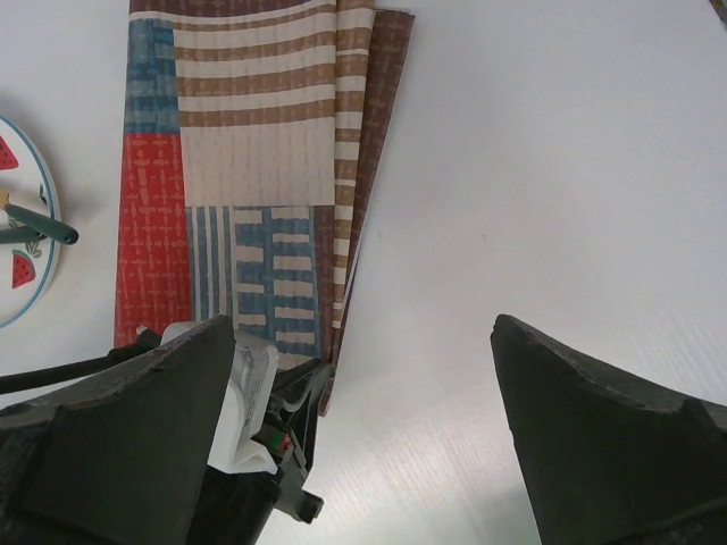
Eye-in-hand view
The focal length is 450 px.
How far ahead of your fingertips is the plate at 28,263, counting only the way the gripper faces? approx. 0.179 m
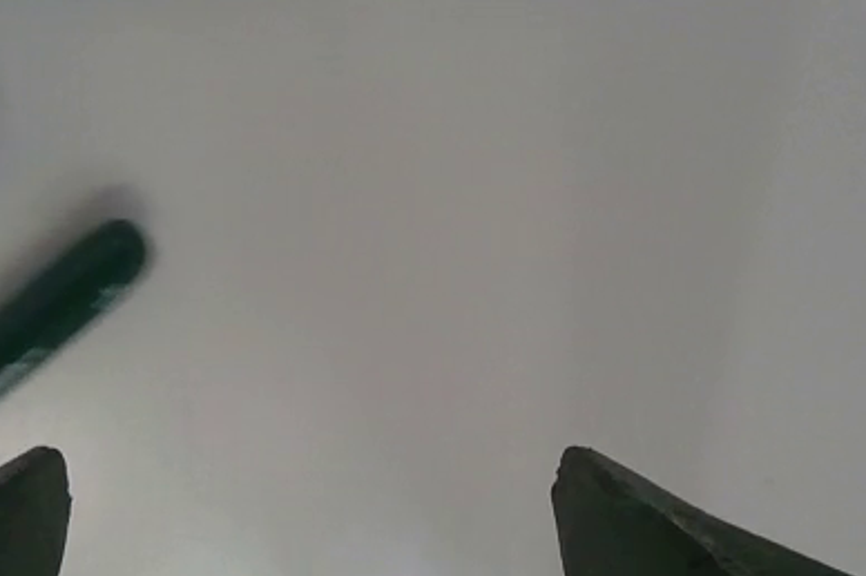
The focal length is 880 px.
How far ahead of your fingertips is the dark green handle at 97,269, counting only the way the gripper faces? approx. 0.045 m
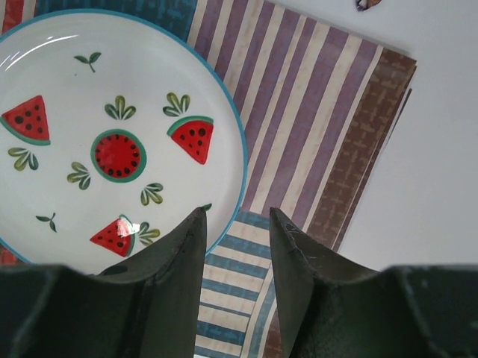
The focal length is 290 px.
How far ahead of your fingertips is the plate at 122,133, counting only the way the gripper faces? approx. 0.087 m
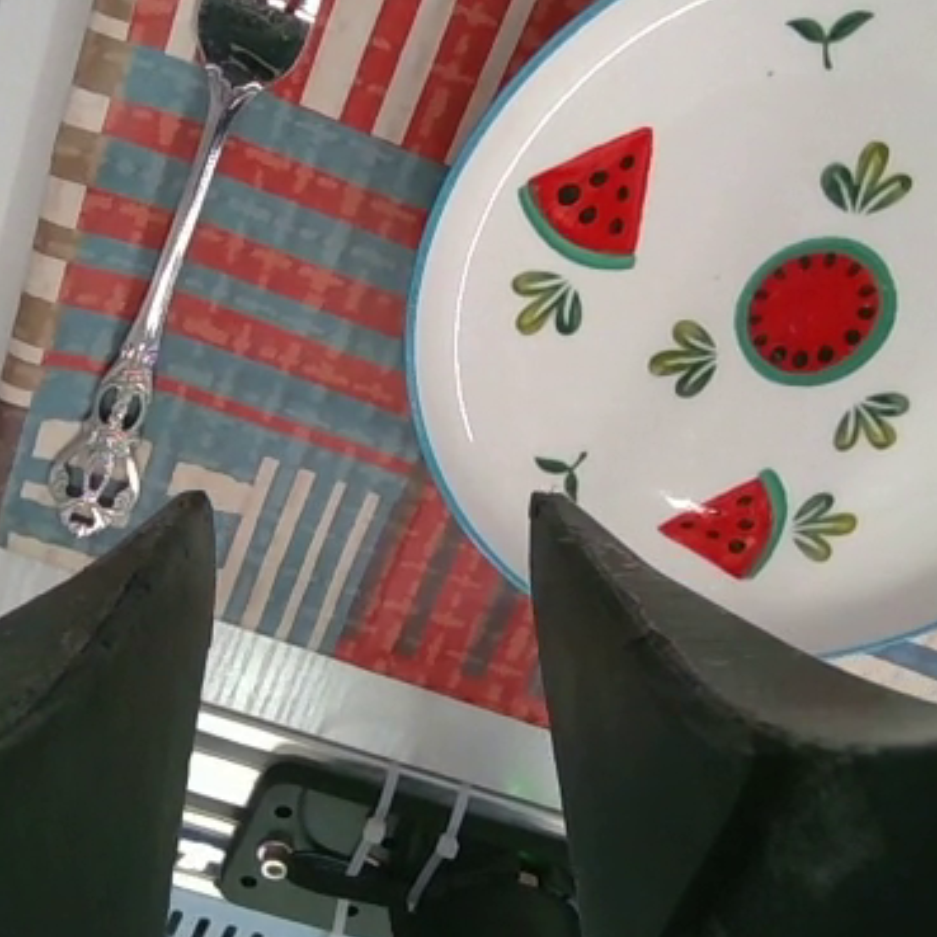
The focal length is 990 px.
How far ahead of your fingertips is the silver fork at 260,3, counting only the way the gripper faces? approx. 0.138 m
